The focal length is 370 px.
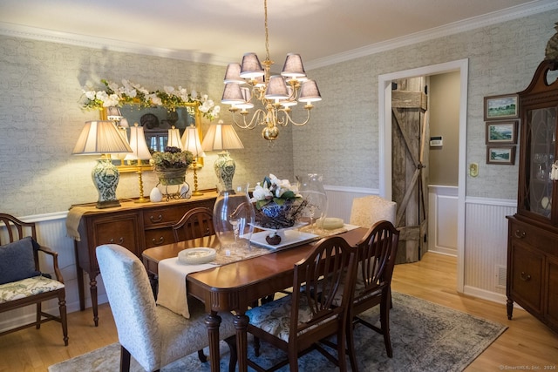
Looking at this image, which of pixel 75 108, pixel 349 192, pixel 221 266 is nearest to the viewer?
pixel 221 266

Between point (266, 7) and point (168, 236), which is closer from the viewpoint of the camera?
point (266, 7)

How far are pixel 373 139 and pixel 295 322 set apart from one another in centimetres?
282

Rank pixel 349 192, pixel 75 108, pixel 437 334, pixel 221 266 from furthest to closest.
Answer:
pixel 349 192
pixel 75 108
pixel 437 334
pixel 221 266

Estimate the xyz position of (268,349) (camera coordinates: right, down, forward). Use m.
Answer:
(-0.07, 1.18, 2.67)

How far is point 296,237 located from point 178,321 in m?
0.95

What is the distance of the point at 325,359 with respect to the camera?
99.3 inches

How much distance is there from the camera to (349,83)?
4.40 meters

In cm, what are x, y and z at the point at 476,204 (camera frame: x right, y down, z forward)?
(182, 17, 342)

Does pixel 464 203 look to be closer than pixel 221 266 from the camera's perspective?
No

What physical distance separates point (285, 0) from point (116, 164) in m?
2.21

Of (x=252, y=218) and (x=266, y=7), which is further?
(x=266, y=7)

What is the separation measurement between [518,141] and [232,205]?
8.19ft

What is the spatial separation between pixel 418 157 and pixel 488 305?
193 centimetres

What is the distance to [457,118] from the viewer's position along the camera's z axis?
4641 millimetres

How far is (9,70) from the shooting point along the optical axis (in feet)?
10.0

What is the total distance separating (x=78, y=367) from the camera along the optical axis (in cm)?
254

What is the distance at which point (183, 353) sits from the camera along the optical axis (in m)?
1.96

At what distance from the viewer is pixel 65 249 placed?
3410mm

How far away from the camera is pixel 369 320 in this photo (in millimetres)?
3094

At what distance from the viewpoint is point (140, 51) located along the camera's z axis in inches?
147

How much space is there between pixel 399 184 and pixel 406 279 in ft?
3.67

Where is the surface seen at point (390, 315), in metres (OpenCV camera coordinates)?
(0.94, 1.09, 3.13)
